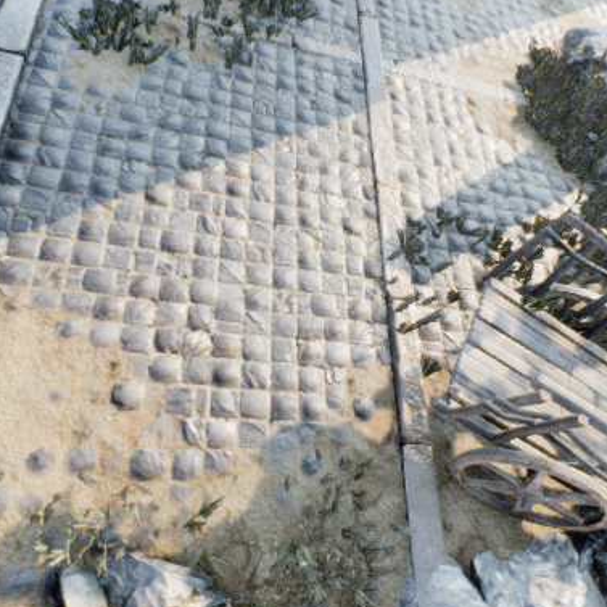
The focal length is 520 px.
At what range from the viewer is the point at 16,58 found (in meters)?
5.20

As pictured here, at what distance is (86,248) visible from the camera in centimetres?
460

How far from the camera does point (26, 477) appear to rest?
372cm

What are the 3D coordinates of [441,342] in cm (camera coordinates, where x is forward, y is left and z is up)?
(512, -140, -38)

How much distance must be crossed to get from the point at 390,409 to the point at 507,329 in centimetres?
125

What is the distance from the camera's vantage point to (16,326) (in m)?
4.16

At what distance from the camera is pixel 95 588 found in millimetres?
3470

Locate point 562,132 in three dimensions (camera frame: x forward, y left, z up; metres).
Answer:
(6.99, -3.64, 2.39)

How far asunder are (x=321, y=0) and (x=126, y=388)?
19.9 feet

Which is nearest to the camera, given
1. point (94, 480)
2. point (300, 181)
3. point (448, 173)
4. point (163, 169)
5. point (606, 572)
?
point (94, 480)

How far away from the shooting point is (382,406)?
464 centimetres

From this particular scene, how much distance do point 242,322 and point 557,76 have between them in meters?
6.55

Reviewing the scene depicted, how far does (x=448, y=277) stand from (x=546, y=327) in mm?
1318

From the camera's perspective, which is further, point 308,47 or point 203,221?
point 308,47

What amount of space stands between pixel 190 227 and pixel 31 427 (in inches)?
85.2

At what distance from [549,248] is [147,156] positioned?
4739 millimetres

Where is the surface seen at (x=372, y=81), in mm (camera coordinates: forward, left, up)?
(6614, -913, 2895)

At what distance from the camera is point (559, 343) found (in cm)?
442

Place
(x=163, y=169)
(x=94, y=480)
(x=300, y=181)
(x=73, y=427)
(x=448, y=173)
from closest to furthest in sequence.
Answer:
(x=94, y=480)
(x=73, y=427)
(x=163, y=169)
(x=300, y=181)
(x=448, y=173)

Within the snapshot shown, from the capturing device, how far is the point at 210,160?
5405mm

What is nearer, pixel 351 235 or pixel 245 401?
pixel 245 401

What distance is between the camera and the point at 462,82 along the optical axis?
722 cm

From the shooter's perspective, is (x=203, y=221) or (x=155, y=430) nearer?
(x=155, y=430)
